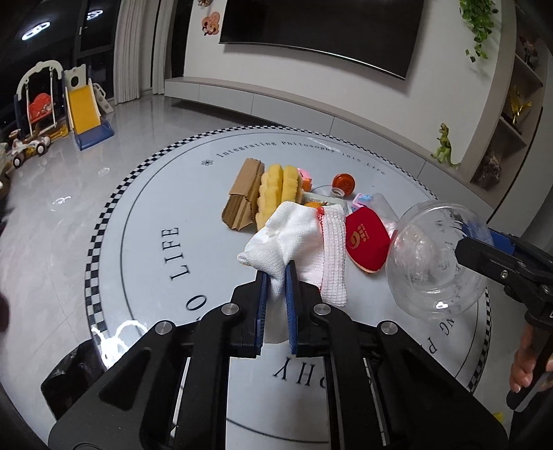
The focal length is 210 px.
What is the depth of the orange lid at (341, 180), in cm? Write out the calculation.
Actual size ~ 4.1 cm
Edge pixels: (334, 176), (353, 189)
Size in the image = sqrt((353 - 334)**2 + (189 - 176)**2) = 23 px
Depth = focal length * actual size / size in the image = 210 * 4.1 / 23 = 37.4 cm
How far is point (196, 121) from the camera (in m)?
1.702
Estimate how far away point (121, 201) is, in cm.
26.2
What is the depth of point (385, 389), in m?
0.043
